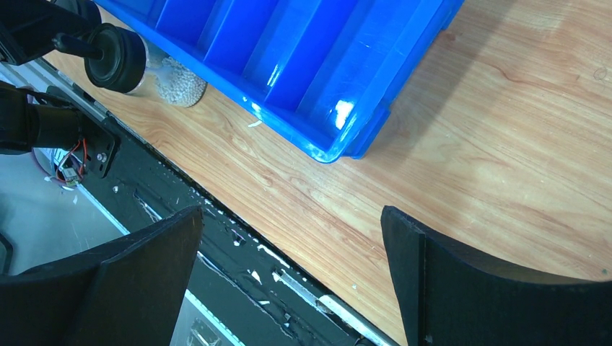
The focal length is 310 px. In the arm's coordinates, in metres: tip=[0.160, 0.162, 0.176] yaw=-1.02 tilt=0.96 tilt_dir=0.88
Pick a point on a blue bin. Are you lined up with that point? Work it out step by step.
Blue bin: pixel (311, 60)
Spot straight below the gripper: (368, 195)
Gap right in the picture ≈ -0.050 m
Gap up in the picture ≈ 0.131 m
Picture right, in the arm's axes = (cos(yaw), sin(yaw)) = (cos(-1.02), sin(-1.02)) = (0.523, -0.852)
Picture up, in the arm's axes = (-sin(yaw), cos(yaw)) = (0.852, 0.523)
Move = gap right × picture right + gap up × picture up = -0.050 × (0.523, -0.852) + 0.131 × (0.852, 0.523) = (0.085, 0.111) m
Target = tip + move = (0.160, 0.162) + (0.085, 0.111) = (0.245, 0.273) m
Distance to move = √(0.085² + 0.111²) = 0.140 m
Lined up (within 0.02 m)? 0.140 ≥ 0.02, so no
